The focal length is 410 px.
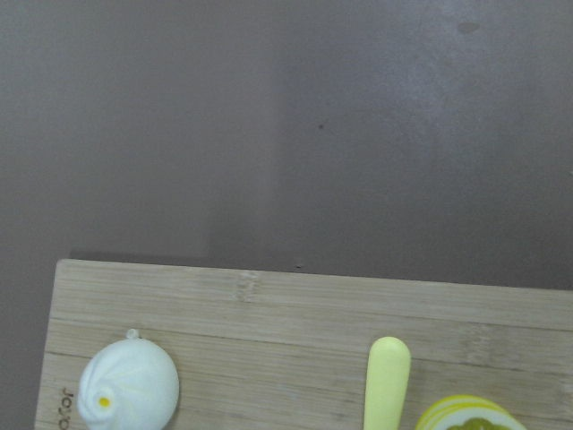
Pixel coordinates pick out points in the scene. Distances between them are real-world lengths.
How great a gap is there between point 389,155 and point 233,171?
4.20 inches

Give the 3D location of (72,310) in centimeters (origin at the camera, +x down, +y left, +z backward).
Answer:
(6.6, 14.8, -28.4)

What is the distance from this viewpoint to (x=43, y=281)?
31.2cm

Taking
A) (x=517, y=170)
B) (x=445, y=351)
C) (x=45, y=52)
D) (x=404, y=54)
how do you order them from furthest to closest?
1. (x=45, y=52)
2. (x=404, y=54)
3. (x=517, y=170)
4. (x=445, y=351)

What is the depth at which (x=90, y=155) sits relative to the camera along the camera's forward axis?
12.60 inches

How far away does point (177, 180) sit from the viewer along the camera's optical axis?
30.0 cm

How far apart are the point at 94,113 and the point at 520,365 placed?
33.5cm

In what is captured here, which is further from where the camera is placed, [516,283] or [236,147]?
[236,147]

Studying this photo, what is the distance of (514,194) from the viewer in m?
0.247

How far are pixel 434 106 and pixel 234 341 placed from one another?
0.195 m

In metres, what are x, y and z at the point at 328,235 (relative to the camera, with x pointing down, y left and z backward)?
(0.014, -0.026, -0.269)

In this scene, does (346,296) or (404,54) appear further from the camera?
(404,54)

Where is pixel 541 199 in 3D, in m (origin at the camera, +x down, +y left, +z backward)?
(-0.008, -0.149, -0.243)

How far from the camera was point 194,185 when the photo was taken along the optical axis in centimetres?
29.6

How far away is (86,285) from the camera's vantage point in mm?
285

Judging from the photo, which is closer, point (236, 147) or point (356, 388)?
point (356, 388)

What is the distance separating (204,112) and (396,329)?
19.8 cm

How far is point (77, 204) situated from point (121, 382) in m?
0.149

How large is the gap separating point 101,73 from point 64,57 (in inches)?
1.60

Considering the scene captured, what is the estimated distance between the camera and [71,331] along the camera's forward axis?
0.923 feet

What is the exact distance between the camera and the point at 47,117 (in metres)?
0.334

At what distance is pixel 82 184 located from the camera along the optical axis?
12.51 inches

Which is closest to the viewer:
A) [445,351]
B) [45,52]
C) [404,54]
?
[445,351]
